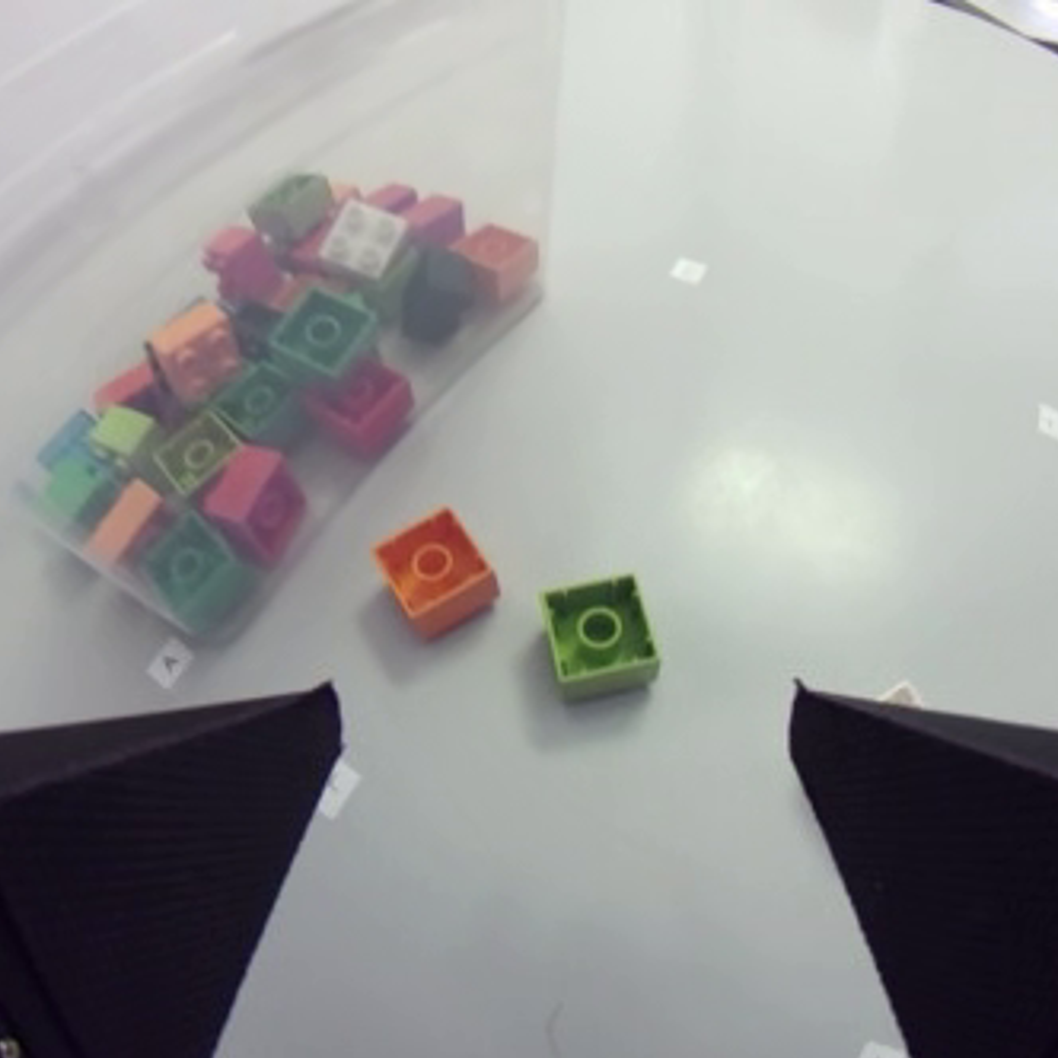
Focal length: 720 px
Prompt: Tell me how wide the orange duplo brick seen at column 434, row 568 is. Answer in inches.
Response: approximately 1.3 inches

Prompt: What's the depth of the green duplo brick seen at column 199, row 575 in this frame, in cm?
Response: approximately 21.5 centimeters

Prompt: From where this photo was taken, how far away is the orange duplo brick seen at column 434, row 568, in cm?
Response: approximately 24.4 centimeters

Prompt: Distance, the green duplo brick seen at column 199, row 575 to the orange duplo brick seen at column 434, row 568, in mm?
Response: approximately 81 millimeters

